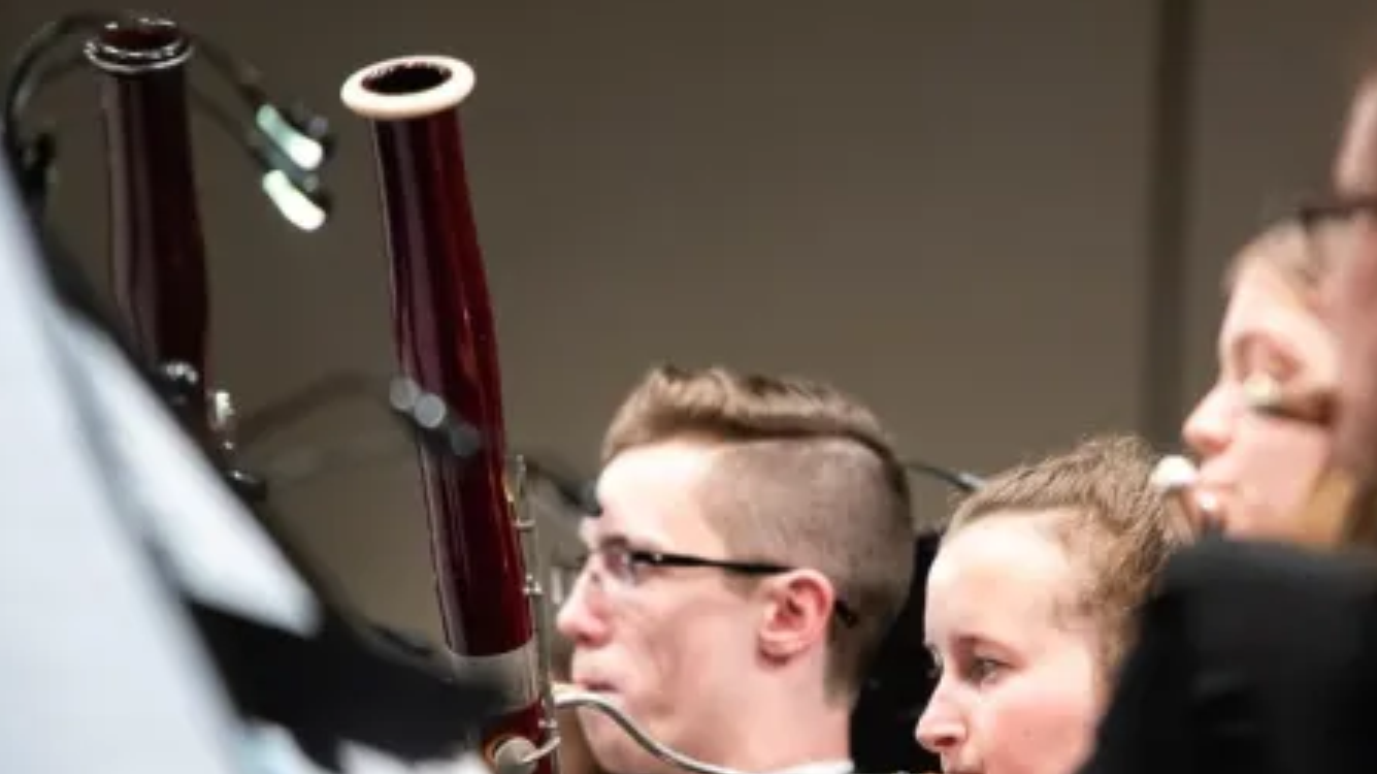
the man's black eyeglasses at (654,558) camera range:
7.4 ft
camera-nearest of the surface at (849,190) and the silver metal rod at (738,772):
the silver metal rod at (738,772)
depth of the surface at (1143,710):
4.5 ft
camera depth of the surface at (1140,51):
9.7 ft
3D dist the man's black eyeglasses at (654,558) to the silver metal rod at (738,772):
0.5 ft
